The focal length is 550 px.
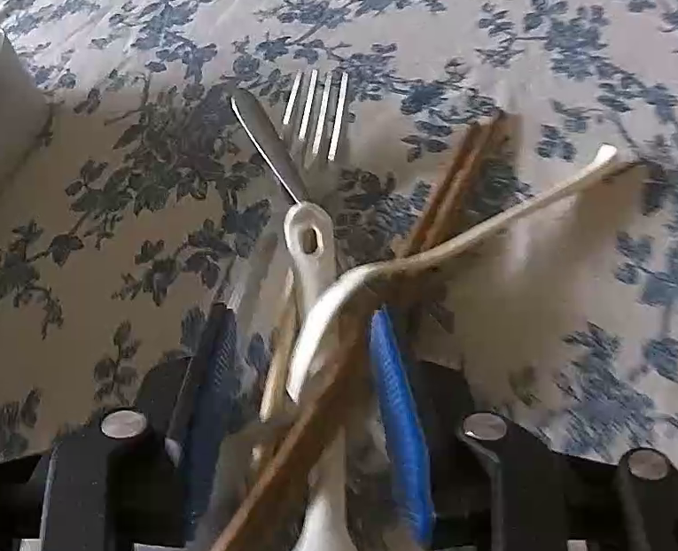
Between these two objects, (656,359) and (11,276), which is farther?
(11,276)

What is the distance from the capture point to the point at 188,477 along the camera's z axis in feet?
0.248

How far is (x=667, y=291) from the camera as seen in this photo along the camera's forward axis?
0.543 feet

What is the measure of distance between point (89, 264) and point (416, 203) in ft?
0.429

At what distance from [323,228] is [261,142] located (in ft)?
0.201

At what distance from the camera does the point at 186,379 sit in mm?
94

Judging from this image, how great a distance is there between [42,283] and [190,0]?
20.3 centimetres

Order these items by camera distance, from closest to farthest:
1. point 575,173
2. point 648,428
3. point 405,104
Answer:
point 648,428, point 575,173, point 405,104

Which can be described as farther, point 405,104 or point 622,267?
point 405,104

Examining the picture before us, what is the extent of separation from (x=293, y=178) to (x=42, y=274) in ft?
0.368

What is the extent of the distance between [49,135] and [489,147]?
217mm

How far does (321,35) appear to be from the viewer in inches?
10.21

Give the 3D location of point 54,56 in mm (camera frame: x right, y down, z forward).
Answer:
(-180, -134, 291)

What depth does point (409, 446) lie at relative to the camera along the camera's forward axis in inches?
3.24

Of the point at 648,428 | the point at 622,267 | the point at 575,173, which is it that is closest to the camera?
the point at 648,428

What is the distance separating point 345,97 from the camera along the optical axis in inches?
9.15

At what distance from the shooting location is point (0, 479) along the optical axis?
0.071 meters

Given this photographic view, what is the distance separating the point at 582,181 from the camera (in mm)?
189

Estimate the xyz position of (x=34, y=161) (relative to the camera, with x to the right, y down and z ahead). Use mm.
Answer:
(-154, -53, 241)

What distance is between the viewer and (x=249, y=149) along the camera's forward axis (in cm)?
22.4

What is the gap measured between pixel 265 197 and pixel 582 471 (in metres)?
0.160

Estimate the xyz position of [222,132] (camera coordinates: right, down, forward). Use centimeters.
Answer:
(-5.1, -6.3, 23.2)

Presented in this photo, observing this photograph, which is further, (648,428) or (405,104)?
(405,104)
